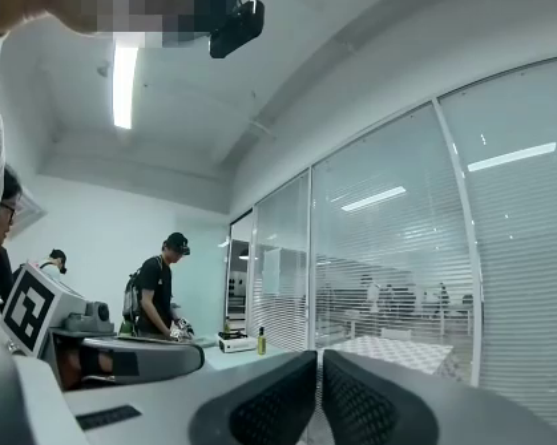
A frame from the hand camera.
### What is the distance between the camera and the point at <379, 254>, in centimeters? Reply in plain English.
From the viewpoint of this photo, the point at <379, 254> is 99.7 cm away.

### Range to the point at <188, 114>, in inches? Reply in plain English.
The z-distance from the camera to the point at <188, 114> is 104.7 in.

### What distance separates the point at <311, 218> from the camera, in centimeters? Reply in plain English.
From the viewpoint of this photo, the point at <311, 218> is 156.2 cm away.

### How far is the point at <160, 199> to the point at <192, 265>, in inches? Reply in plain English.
The actual distance between the point at <160, 199> and the point at <192, 265> is close to 42.6 in.

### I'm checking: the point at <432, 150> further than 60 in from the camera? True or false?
false

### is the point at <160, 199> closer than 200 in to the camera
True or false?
true

